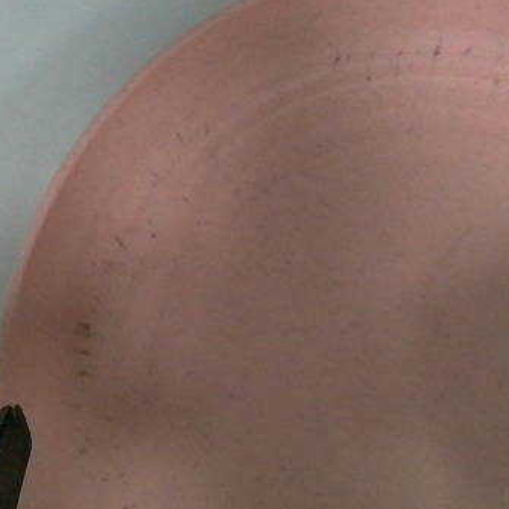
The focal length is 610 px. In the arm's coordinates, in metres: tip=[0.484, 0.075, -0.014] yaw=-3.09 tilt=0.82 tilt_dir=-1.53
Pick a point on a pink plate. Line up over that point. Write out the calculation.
Pink plate: pixel (359, 307)
Going straight down, the gripper lands at: (235, 432)
Error right in the picture ≈ 0.034 m
Error up in the picture ≈ 0.033 m
Picture right, in the arm's axes = (cos(yaw), sin(yaw)) = (cos(-3.09), sin(-3.09)) = (-0.999, -0.052)
Picture up, in the arm's axes = (-sin(yaw), cos(yaw)) = (0.052, -0.999)
Move = error right * picture right + error up * picture up = 0.034 * (-0.999, -0.052) + 0.033 * (0.052, -0.999) = (-0.032, -0.035) m
New position = tip + move = (0.484, 0.075) + (-0.032, -0.035) = (0.452, 0.040) m
Distance to move = sqrt((-0.032)^2 + (-0.035)^2) = 0.047 m
Lined up before the move (within 0.02 m)? 0.047 >= 0.02, so no
